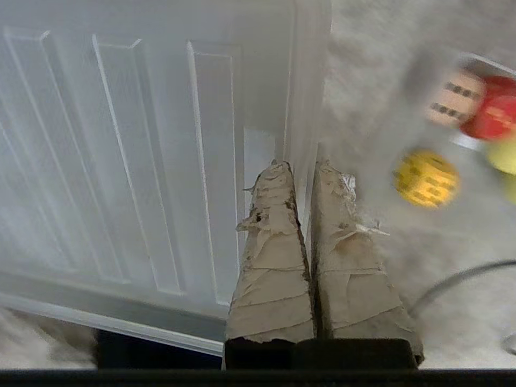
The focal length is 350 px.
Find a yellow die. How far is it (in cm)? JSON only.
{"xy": [426, 183], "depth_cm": 37.1}
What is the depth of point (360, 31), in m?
0.317
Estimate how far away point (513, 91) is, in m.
0.320
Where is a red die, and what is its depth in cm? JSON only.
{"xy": [495, 122], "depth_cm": 33.0}
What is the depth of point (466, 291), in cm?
59.5
